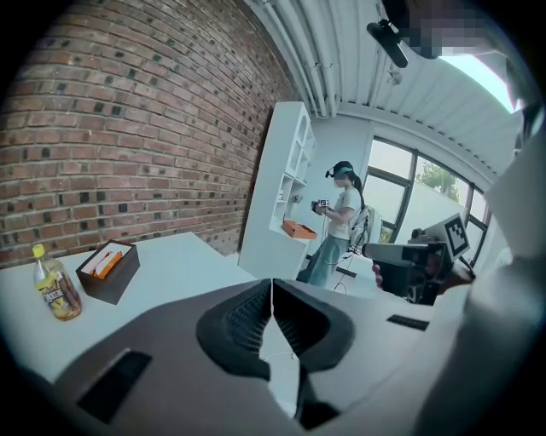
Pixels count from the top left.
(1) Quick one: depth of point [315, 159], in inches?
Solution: 79.9
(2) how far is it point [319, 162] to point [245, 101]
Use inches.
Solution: 63.3
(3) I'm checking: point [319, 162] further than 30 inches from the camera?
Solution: yes
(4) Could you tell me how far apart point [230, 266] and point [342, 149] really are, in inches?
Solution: 90.5
